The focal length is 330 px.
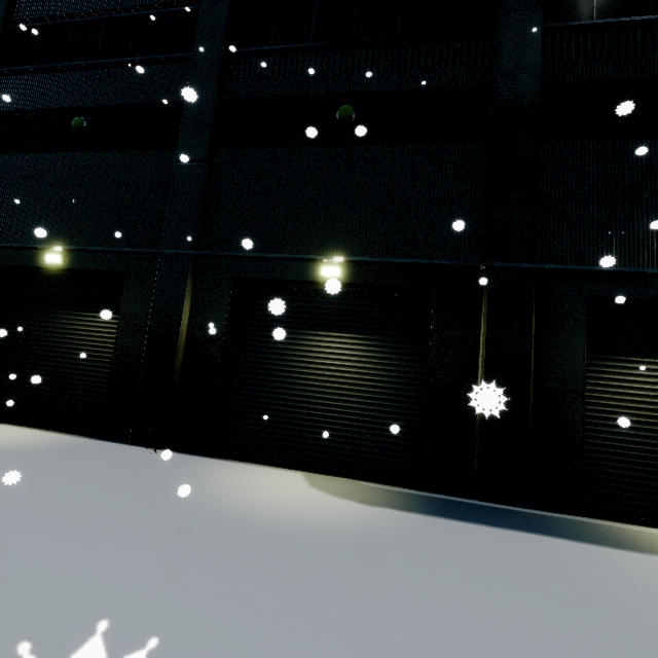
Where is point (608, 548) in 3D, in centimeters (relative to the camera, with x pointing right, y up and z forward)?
(433, -341, 511)

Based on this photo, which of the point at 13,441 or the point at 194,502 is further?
the point at 13,441

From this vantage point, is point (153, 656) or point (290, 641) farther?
point (290, 641)

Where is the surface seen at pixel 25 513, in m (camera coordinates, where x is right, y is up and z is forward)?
(-4.08, -2.48, 4.42)

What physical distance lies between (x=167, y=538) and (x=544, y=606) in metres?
4.46

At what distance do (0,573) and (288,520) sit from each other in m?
3.18

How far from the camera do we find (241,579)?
352cm

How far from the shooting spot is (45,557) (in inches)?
141

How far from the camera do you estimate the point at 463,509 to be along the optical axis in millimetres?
6062

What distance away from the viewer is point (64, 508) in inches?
183

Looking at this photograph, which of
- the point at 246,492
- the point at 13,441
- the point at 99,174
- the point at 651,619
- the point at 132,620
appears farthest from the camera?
the point at 99,174

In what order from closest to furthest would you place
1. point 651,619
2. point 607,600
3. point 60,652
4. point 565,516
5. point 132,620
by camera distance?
point 60,652 < point 132,620 < point 651,619 < point 607,600 < point 565,516

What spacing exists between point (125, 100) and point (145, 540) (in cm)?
1149

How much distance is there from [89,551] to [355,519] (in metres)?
3.49

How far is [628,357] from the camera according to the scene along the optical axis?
693 centimetres

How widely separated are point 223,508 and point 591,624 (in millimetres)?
4700

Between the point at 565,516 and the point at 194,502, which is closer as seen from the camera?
the point at 194,502

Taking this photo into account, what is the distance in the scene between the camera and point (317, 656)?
105 inches

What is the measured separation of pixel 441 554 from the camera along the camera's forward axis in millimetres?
4434

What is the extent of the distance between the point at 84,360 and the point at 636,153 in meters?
14.1

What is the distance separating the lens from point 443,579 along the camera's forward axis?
3.87m

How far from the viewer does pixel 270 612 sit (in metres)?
3.10

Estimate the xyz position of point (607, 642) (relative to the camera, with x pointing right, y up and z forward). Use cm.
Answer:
(267, -301, 316)
